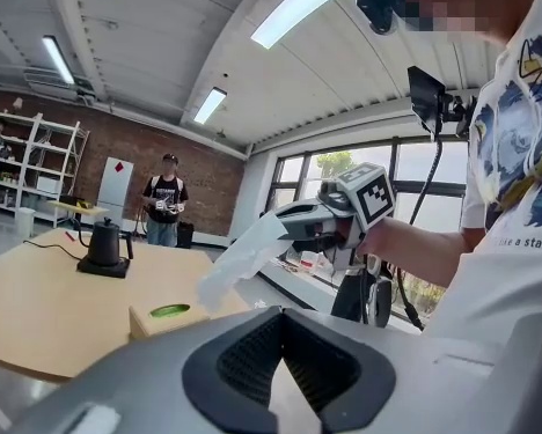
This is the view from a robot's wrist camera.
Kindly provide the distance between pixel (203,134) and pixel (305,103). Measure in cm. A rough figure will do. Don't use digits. Two hundred sixty-four centimetres
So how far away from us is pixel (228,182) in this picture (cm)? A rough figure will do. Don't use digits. Four hundred forty-six centimetres
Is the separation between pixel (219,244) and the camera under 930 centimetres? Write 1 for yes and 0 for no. 1
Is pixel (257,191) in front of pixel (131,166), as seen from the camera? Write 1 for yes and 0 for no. 0
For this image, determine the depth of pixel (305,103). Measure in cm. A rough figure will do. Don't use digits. Two hundred thirty-three centimetres
